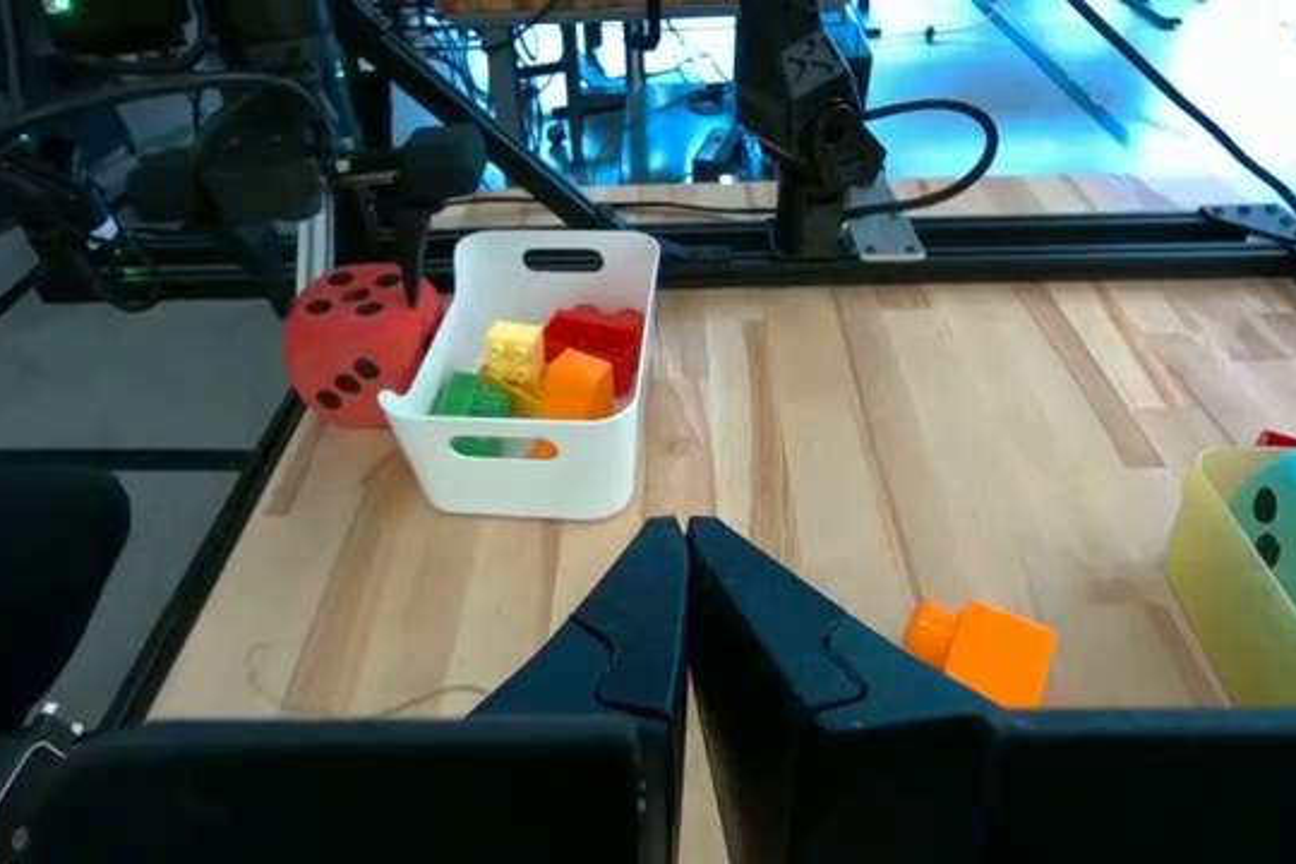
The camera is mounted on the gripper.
(1) Does moving the red die at (356, 337) a short way to the left in the image take it farther from the orange block at (987, 646)?
Solution: yes
(2) To switch this shot from landscape to portrait, suppose you rotate it a quarter turn to the left, counterclockwise. Would the orange block at (987, 646) then sit below or above the red die at (356, 337)?
Solution: above
(3) A graduated filter darkens the photo progressively toward its top edge. Which of the red die at (356, 337) or the orange block at (987, 646) gets darkened more?
Solution: the red die
